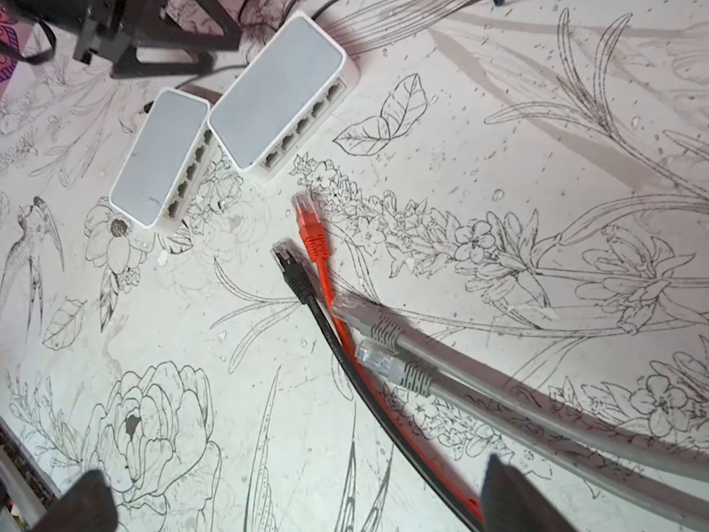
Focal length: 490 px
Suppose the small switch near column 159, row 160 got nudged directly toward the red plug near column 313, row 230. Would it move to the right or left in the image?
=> Right
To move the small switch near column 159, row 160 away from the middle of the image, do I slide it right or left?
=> Left
